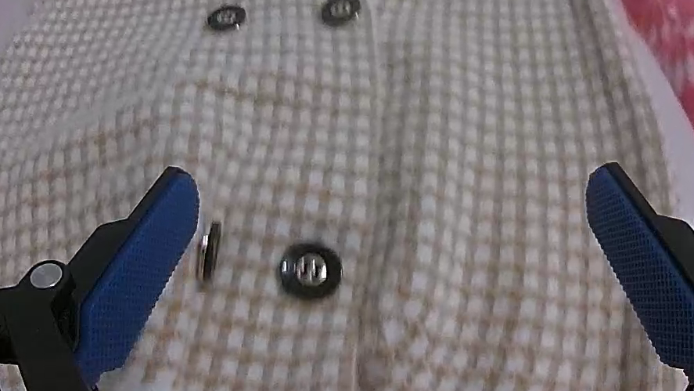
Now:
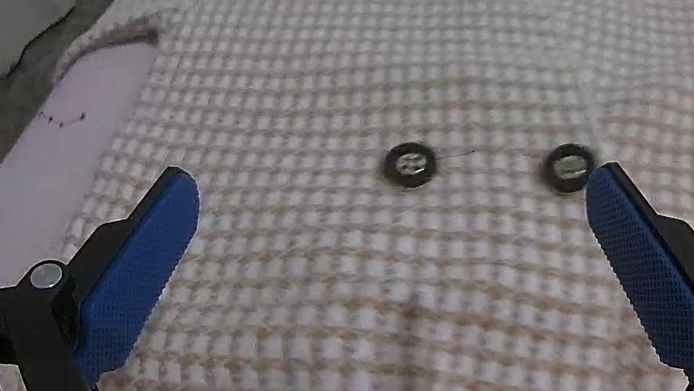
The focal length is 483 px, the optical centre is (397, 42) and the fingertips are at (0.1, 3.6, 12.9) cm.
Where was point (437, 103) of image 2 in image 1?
out of view
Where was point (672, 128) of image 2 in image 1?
out of view
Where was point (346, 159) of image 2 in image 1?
[181, 21]
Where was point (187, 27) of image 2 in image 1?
out of view
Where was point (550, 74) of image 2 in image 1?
out of view
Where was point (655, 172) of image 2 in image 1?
[411, 11]
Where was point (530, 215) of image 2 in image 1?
[311, 39]
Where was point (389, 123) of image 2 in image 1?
out of view
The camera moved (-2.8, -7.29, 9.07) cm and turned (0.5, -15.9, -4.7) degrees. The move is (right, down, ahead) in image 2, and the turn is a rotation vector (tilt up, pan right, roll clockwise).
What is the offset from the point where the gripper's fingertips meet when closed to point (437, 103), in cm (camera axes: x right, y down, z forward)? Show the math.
In image 1: out of view, so can't triangulate
Estimated depth ≈ 23.8 cm
Right of the camera = (x - centre x) * depth / focal length = (437 - 397) * 23.8 / 483 = 2.0 cm
Down from the camera = (y - centre y) * depth / focal length = (103 - 42) * 23.8 / 483 = 3.0 cm
From the fingertips = (right, down, depth) - fingertips = (2.0, 3.0, 23.8) - (0.1, 3.6, 12.9) = (1.9, -0.6, 10.9) cm
Between the fingers? no
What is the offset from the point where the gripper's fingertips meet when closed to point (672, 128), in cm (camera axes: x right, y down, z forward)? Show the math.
In image 1: out of view, so can't triangulate
Estimated depth ≈ 21.0 cm
Right of the camera ≈ 13.7 cm
Down from the camera ≈ 4.3 cm
From the fingertips = (right, down, depth) - fingertips = (13.7, 4.3, 21.0) - (0.1, 3.6, 12.9) = (13.6, 0.7, 8.1) cm
Between the fingers? no
